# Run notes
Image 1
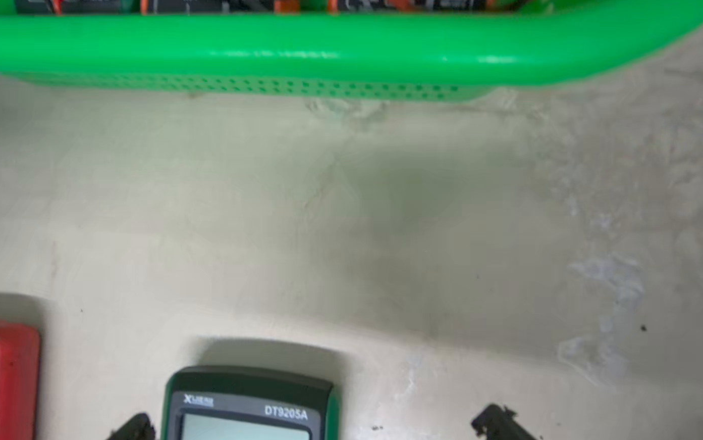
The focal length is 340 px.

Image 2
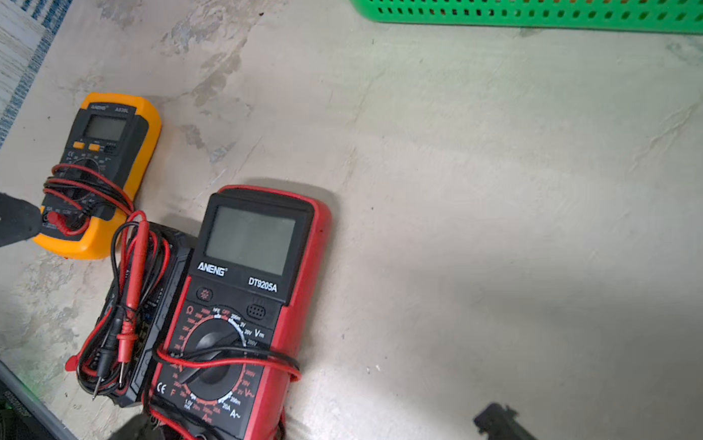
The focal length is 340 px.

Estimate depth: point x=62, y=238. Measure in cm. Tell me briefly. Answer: Point x=62, y=238 sits about 25.7 cm away.
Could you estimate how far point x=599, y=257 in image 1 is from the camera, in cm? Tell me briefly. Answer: Looks like 17.5 cm.
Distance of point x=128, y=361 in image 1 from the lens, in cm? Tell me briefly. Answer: Close to 18.5 cm.
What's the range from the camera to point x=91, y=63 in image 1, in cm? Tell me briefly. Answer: Estimated at 10.3 cm.
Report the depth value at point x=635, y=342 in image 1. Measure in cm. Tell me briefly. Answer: 16.9 cm, roughly.
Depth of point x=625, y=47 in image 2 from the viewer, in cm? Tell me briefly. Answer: I'd say 21.8 cm.
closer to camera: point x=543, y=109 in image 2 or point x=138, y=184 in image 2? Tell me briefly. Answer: Point x=543, y=109 in image 2 is nearer.
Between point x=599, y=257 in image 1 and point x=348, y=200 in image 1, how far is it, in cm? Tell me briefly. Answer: Around 12.4 cm, point to point.
